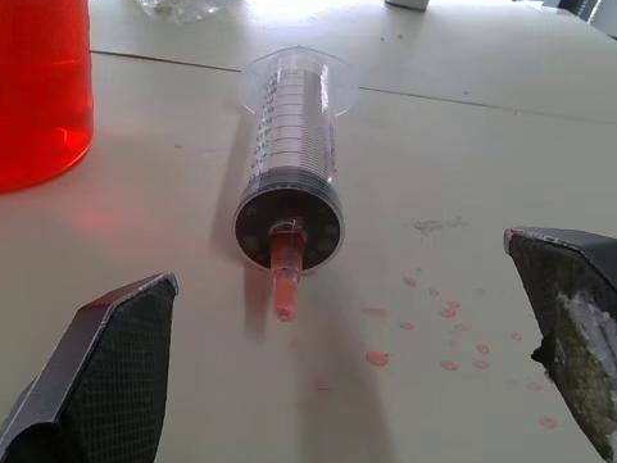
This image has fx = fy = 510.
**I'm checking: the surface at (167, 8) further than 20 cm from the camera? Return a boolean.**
true

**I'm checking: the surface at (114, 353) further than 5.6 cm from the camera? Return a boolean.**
true

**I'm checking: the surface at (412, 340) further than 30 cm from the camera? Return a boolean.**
false

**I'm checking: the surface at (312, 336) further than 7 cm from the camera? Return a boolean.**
true

